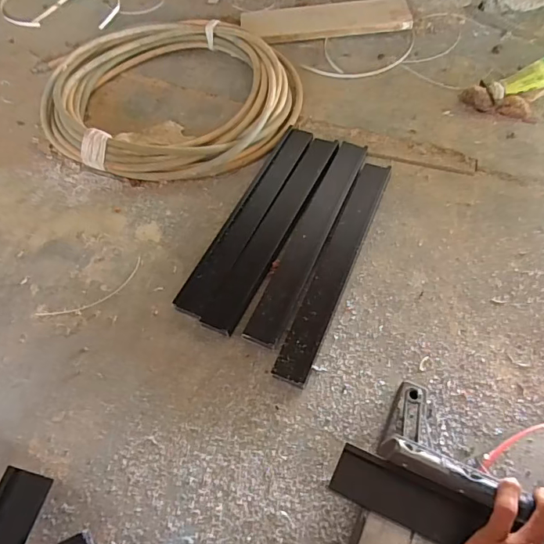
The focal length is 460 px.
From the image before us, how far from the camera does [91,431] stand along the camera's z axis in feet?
1.831

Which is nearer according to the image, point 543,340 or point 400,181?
point 543,340

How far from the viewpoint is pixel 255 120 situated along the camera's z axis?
778 millimetres

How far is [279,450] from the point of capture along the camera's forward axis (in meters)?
0.534

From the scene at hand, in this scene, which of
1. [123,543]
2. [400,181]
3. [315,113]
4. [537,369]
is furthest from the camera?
[315,113]

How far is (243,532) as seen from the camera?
49.1 cm

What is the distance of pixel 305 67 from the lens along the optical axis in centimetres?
89.5

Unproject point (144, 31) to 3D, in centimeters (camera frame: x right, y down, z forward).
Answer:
(-25.9, -48.7, 93.9)

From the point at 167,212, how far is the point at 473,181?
488mm

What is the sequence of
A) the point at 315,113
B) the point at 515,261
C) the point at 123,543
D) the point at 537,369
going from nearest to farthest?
the point at 123,543, the point at 537,369, the point at 515,261, the point at 315,113

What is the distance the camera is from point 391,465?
43.2 centimetres

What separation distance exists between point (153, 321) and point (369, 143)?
466 millimetres

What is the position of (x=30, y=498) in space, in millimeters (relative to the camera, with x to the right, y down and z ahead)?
(-246, 230, 470)

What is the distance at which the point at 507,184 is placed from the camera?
0.726m

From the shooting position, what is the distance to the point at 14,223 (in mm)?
731

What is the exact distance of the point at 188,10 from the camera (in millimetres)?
1055

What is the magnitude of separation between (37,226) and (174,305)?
0.929 feet

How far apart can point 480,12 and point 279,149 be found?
1.906 feet

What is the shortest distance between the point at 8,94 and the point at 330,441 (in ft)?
2.845

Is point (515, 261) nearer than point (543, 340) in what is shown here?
No

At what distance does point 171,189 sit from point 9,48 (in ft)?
1.855

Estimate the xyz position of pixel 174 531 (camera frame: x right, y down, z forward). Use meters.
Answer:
(-0.105, 0.278, 0.496)

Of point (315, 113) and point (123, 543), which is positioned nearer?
point (123, 543)
